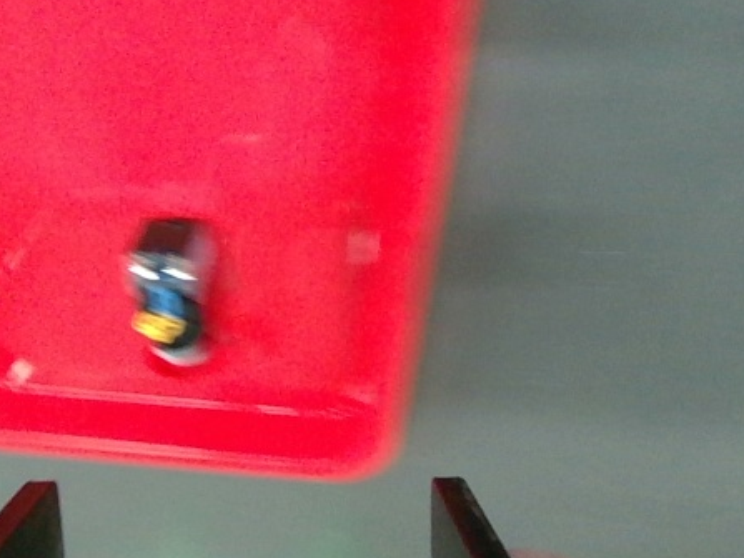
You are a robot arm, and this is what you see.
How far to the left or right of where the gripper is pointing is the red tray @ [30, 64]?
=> About 3.9 in left.
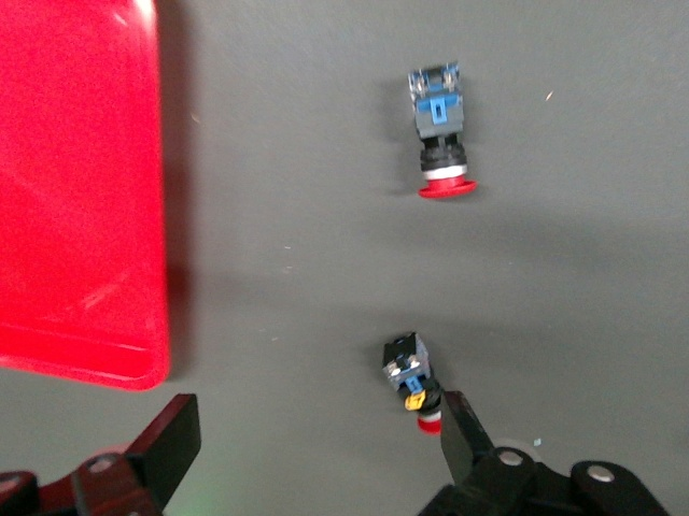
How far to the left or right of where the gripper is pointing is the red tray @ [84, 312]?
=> About 9.0 in left.
